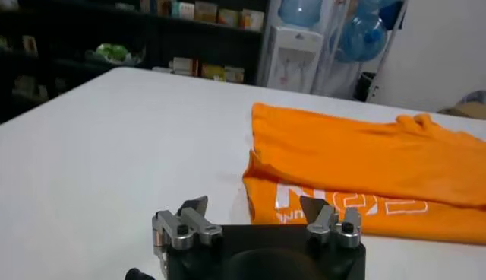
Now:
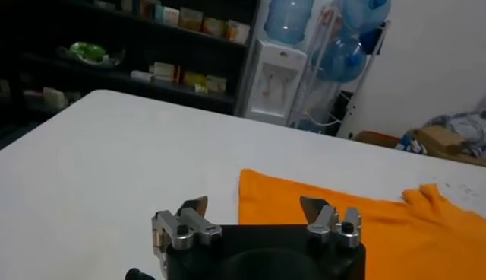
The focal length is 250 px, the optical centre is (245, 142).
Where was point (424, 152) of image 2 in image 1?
hidden
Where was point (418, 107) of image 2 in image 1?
[449, 84]
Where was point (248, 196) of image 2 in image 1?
[261, 144]
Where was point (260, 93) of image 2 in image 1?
[278, 79]
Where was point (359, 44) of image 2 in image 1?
[379, 20]
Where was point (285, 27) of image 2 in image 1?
[300, 9]
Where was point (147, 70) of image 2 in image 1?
[167, 65]
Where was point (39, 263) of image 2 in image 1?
[69, 185]
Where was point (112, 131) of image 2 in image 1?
[132, 97]
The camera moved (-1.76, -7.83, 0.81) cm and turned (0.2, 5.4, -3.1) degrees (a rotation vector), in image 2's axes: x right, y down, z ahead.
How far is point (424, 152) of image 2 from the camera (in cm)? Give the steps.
Match in image 1: hidden, so can't triangulate
Estimated depth ≈ 195.1 cm
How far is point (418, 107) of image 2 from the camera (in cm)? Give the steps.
Match in image 1: (449, 84)
Lens distortion: small
Without the rotation = (449, 84) rotated by (-0.2, -5.4, 3.1) degrees = (415, 99)
Shift in y = 99 - 107 = -8 px, too small to triangulate
Estimated depth ≈ 218.2 cm
